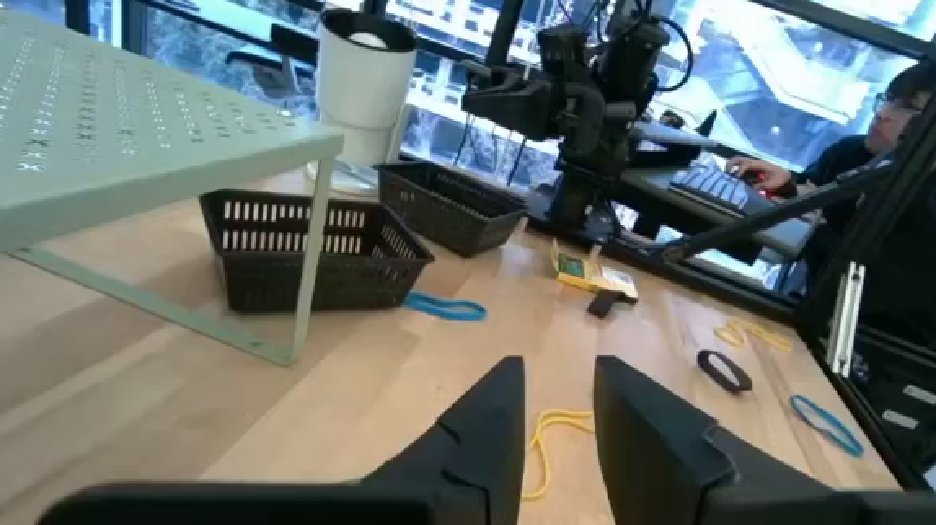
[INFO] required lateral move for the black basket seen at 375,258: left
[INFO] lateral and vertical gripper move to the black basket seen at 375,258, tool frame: left 11.0 cm; down 5.7 cm
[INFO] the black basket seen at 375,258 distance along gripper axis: 28.0 cm
